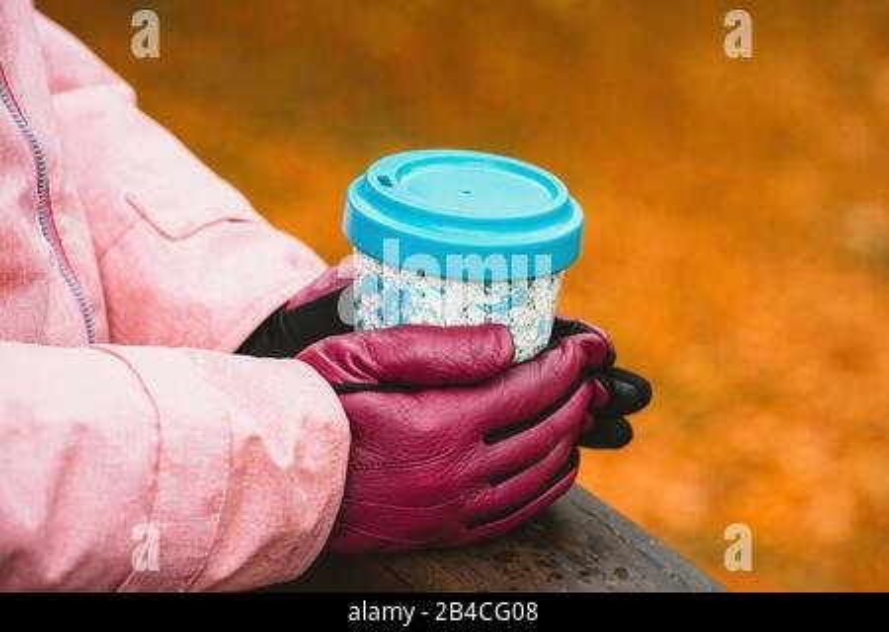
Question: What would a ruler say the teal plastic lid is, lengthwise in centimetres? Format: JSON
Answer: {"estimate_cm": 9.5}

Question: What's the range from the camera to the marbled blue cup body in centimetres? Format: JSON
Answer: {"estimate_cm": 65.6}

